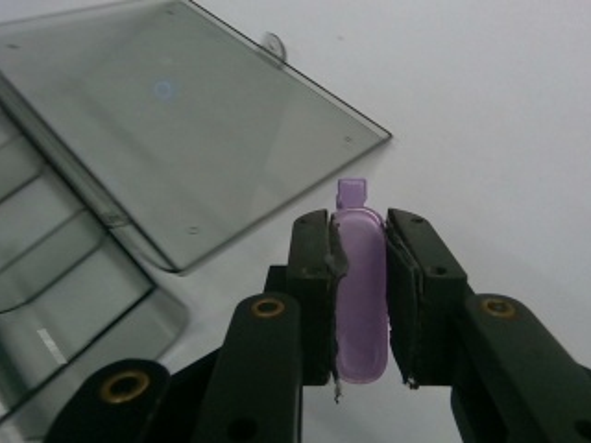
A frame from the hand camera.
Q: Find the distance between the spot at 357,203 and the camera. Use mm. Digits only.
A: 91
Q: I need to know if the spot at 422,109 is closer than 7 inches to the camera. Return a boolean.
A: false
